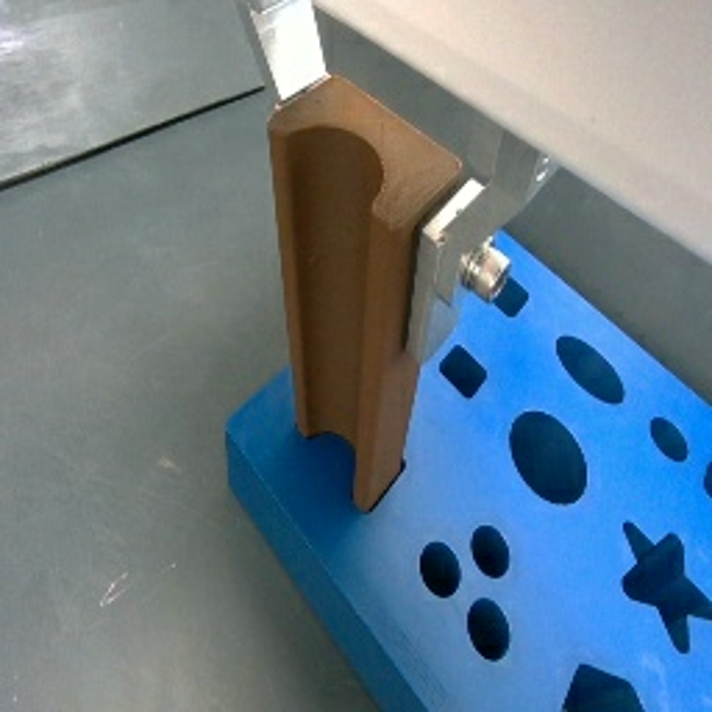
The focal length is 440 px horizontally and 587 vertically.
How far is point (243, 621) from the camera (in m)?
0.216
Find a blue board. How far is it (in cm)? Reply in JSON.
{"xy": [543, 543], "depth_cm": 20.7}
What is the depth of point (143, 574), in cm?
21.9
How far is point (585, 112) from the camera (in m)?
0.067
